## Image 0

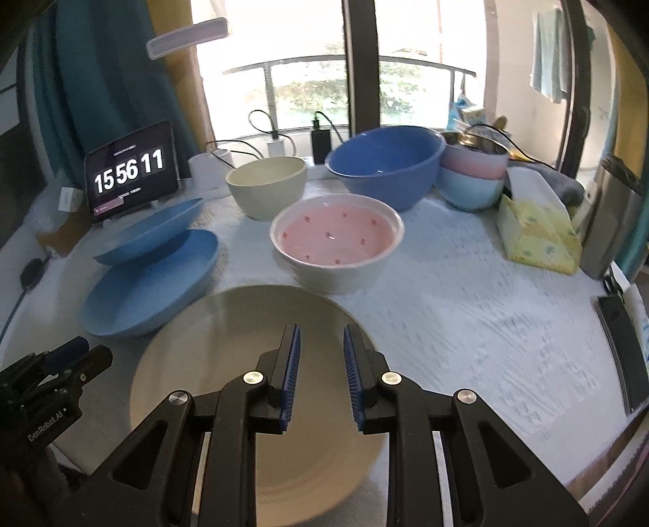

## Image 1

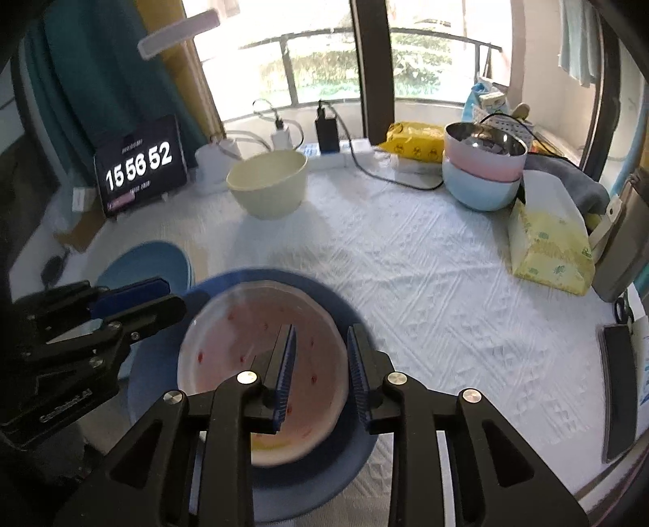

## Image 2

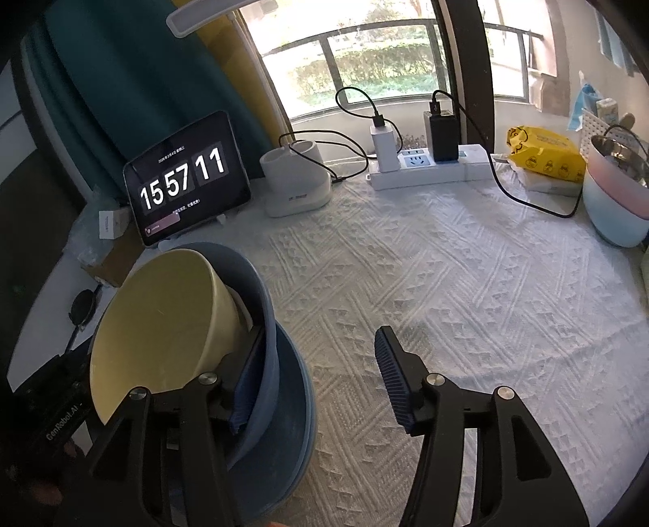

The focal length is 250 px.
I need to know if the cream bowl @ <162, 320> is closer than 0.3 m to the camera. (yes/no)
yes
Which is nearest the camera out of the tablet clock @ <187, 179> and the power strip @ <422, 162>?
the power strip
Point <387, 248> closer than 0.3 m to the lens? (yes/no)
yes
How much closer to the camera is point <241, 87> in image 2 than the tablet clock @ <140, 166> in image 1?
0.114 m
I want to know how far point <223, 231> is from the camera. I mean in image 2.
about 0.368 m
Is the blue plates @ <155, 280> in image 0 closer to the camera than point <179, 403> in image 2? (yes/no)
no
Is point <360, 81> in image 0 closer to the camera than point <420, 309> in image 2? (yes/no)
no
